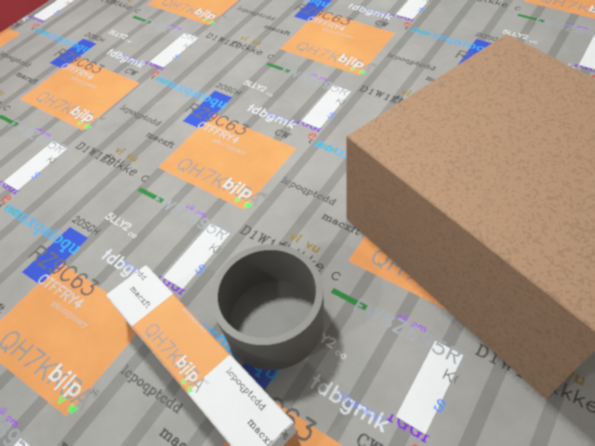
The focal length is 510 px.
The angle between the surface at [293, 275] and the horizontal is 88°.
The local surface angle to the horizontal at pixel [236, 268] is 89°.
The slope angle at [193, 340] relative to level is 0°.
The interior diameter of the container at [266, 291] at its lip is 6 centimetres.
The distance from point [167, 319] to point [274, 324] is 7 centimetres.
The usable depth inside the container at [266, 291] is 4 centimetres.
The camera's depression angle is 54°.
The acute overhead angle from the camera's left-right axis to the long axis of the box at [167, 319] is 46°.
